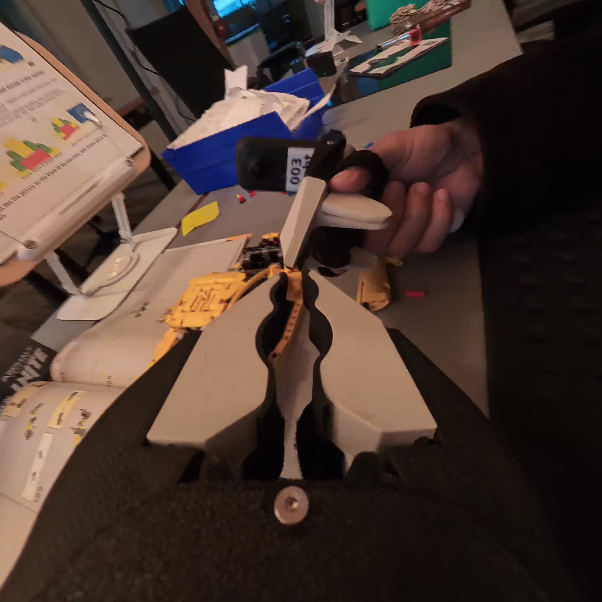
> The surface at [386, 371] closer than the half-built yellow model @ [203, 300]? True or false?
True
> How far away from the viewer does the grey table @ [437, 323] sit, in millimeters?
233 millimeters
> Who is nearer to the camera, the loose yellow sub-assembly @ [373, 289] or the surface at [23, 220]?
The loose yellow sub-assembly @ [373, 289]
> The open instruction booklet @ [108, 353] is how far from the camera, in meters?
0.332 meters
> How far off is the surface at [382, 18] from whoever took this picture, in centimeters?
106.7 centimeters
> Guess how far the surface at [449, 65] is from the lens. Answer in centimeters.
58.4 centimeters
